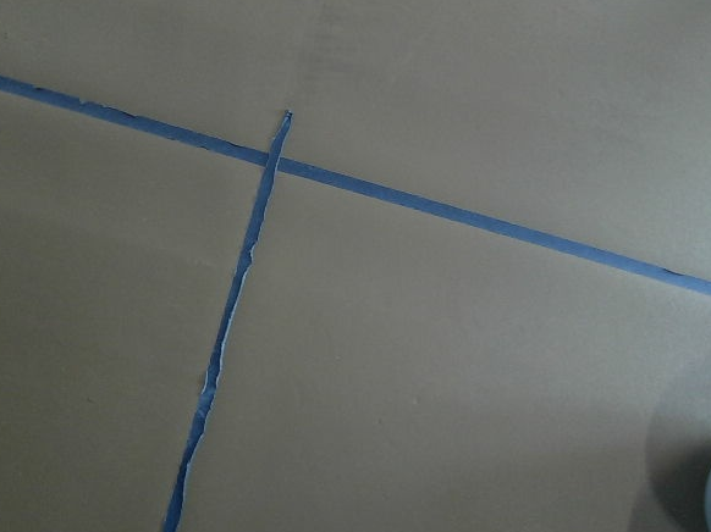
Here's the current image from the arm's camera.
From where the picture was taken, the spot at 386,359 is about 39.7 cm away.
In this image, the depth of the spot at 396,463 is roughly 39.5 cm.
The spot at 210,421 has a depth from the camera of 38.5 cm.
